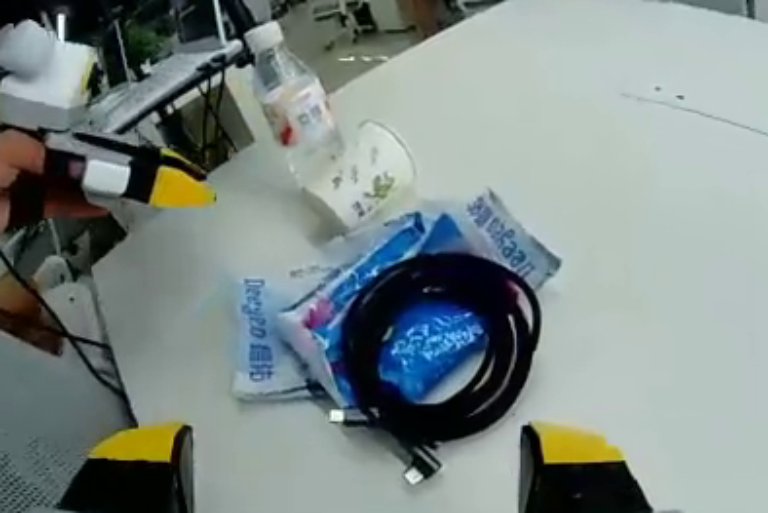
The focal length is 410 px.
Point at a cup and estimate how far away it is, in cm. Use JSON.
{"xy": [371, 180], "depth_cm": 31.9}
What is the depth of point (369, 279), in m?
0.27
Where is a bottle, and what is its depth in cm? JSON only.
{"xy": [297, 112], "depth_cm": 34.3}
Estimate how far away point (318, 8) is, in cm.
421.6
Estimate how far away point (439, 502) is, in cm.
16.5
